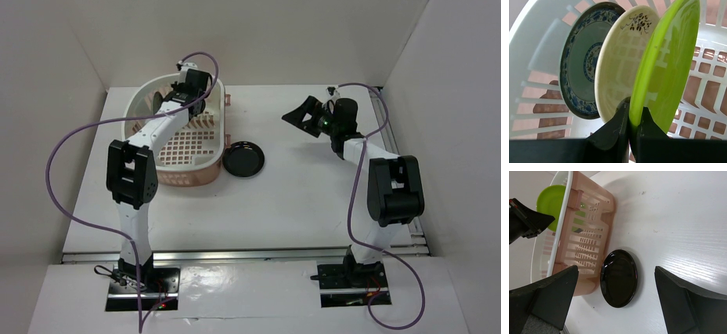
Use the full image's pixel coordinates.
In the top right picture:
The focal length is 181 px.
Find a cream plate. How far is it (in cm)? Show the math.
Position in the image: (620, 60)
Endpoints: (600, 114), (641, 5)
Apparent size = √((641 − 600)² + (114 − 5)²) = 116 px
Real size ≈ 12.1 cm
Distance from the camera = focal length × real size / apparent size = 181 × 12.1 / 116 = 18.9 cm
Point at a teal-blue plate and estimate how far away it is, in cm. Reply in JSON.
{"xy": [581, 65], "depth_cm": 21.3}
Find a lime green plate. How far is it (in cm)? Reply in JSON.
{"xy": [670, 60], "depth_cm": 18.9}
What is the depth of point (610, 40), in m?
0.159
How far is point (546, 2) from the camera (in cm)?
18.7
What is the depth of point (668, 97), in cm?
20.7
